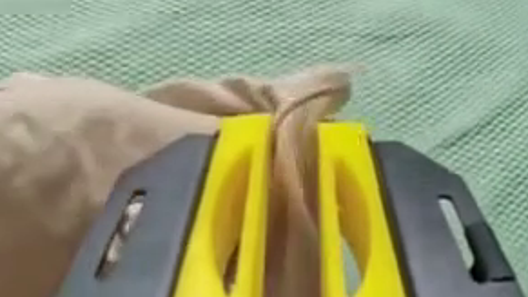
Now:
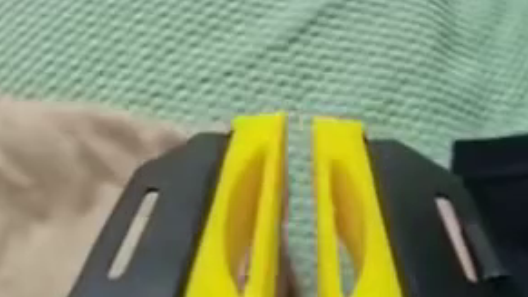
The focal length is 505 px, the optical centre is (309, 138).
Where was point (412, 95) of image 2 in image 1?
[519, 197]
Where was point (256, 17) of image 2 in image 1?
[424, 126]
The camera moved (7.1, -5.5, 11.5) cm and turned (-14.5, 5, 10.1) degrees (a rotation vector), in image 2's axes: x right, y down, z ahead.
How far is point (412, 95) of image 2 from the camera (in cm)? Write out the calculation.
Same point in image 1: (519, 197)
Lens distortion: too large to triangulate
Depth by eye: about 26.1 cm
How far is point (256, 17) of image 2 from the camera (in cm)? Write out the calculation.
Same point in image 1: (424, 126)
Lens distortion: small
With the camera's turn undone = (424, 126) rotated by (14.5, -5, -10.1) degrees = (367, -21)
Parallax in x = 367 - 256 = 111 px
Pixels from centre = 367 - 309 = 58 px
Depth = (focal length * move right - pixels from centre * move ahead) / parallax = (505 * 7.1 - 58 * 11.5) / 111 = (3585.5 - 667) / 111 = 2918.5 / 111 = 26.3 cm
